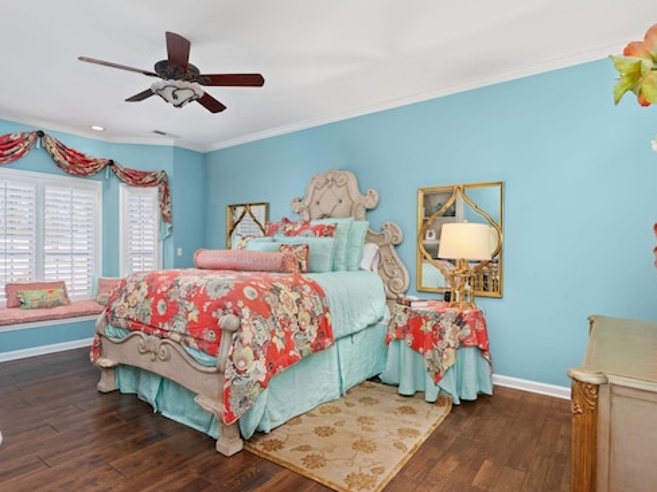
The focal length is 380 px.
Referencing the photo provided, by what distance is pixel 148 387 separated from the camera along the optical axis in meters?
2.76

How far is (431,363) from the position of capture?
9.69ft

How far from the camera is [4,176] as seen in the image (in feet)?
13.4

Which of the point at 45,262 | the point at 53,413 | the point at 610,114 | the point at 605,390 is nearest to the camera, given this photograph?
the point at 605,390

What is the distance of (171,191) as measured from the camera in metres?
5.33

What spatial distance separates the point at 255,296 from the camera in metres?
2.32

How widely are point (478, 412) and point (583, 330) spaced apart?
3.50 feet

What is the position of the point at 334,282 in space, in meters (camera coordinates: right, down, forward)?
(0.04, 0.30, 3.13)

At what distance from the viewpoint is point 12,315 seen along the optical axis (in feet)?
12.3

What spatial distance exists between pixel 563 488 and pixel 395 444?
832 mm

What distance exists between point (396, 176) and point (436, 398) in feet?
7.01

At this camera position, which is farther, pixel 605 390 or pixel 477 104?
pixel 477 104

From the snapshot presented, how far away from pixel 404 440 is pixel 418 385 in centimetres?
79

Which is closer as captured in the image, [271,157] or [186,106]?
[186,106]

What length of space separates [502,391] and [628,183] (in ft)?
6.01

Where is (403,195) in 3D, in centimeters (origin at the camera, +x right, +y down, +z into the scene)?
(74, -50, 396)

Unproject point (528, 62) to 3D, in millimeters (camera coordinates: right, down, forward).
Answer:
(1582, -1467, 3254)

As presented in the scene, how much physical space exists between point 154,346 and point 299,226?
77.2 inches

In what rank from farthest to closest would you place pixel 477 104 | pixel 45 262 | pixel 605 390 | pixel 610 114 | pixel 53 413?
pixel 45 262 > pixel 477 104 > pixel 610 114 > pixel 53 413 > pixel 605 390

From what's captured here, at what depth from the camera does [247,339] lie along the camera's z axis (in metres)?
2.13

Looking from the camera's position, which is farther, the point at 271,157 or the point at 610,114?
the point at 271,157

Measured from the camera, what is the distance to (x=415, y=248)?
12.6ft

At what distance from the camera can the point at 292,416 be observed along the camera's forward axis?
261 cm
